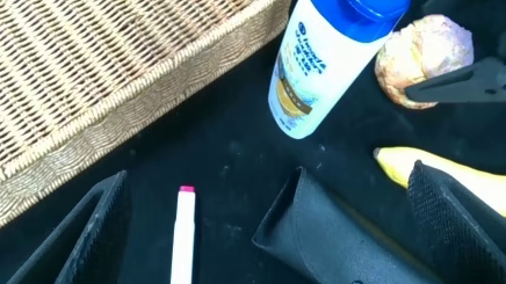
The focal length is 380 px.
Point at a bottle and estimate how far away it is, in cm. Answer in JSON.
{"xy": [346, 16], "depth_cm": 18.1}
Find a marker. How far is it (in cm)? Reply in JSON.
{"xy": [181, 276], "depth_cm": 28.8}
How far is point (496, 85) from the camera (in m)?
0.253
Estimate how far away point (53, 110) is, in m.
0.305
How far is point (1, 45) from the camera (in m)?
0.311
